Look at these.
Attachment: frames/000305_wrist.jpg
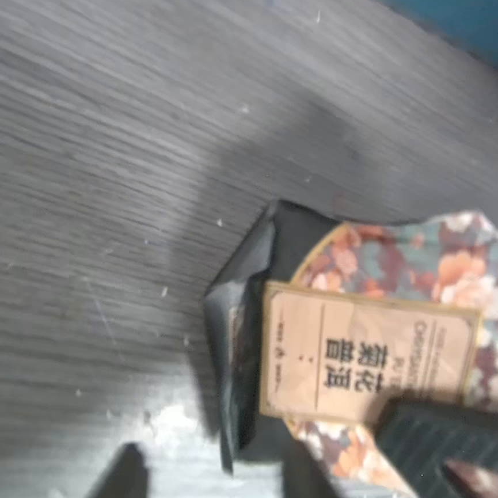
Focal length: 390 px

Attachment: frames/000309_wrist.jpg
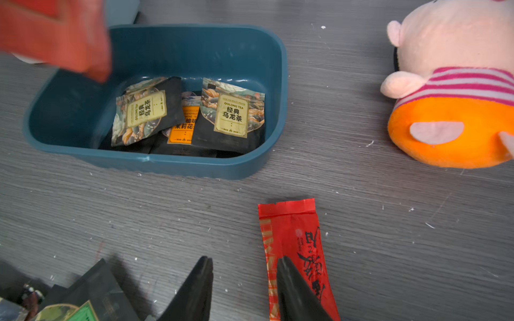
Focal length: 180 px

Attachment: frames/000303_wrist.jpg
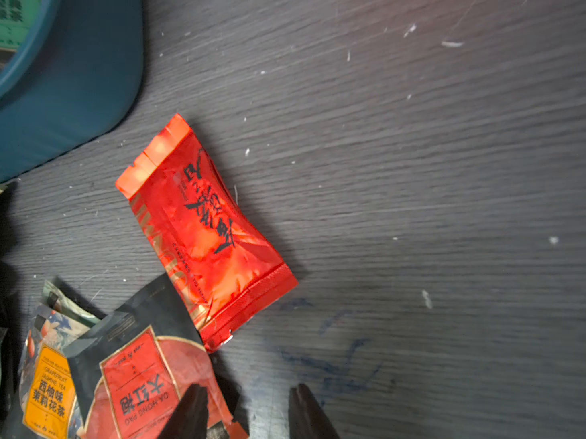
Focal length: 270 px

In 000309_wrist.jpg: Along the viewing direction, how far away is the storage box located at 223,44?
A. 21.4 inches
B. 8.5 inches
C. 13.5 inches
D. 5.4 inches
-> B. 8.5 inches
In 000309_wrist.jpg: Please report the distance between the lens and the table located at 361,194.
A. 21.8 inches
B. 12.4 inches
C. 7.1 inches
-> C. 7.1 inches
